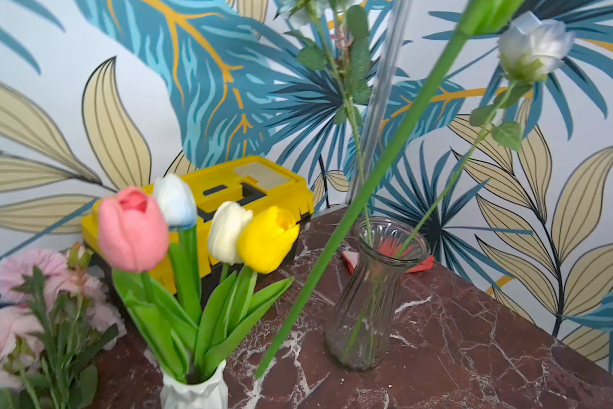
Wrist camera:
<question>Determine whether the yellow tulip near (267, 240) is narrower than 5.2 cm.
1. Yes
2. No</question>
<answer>1. Yes</answer>
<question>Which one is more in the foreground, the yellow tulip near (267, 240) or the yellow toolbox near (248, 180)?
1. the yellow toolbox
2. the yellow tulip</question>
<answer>2. the yellow tulip</answer>
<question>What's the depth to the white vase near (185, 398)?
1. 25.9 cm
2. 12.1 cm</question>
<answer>1. 25.9 cm</answer>
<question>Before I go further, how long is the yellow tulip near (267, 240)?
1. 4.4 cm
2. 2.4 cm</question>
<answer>1. 4.4 cm</answer>
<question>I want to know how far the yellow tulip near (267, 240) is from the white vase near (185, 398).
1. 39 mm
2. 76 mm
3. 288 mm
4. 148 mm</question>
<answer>4. 148 mm</answer>
